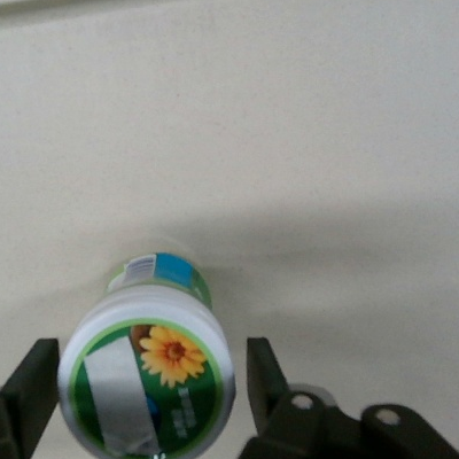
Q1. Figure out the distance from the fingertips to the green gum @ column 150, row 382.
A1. 0.021 m

